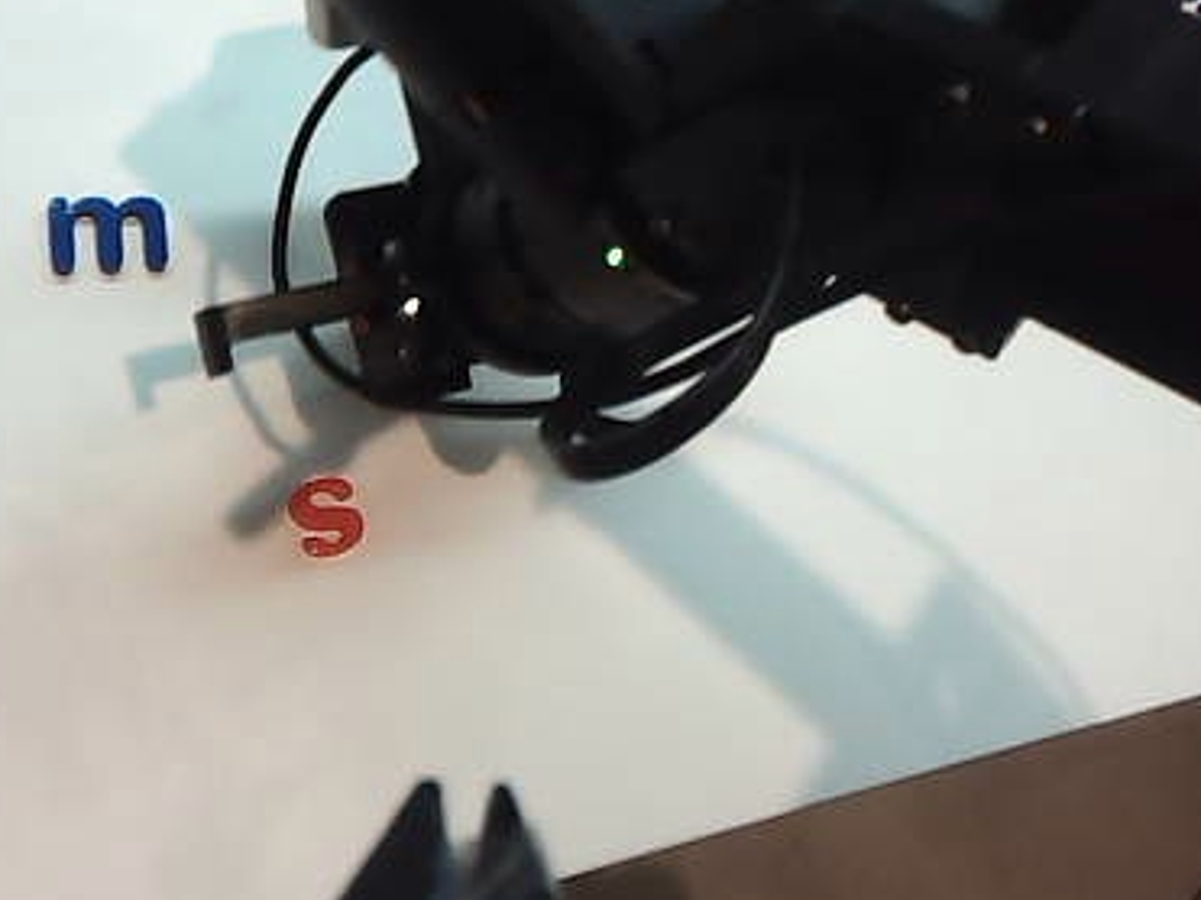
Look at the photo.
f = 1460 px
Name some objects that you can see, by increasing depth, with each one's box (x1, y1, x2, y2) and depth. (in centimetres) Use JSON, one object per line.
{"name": "red letter s", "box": [288, 476, 366, 557], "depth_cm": 44.7}
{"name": "blue letter m", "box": [49, 197, 168, 275], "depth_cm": 44.9}

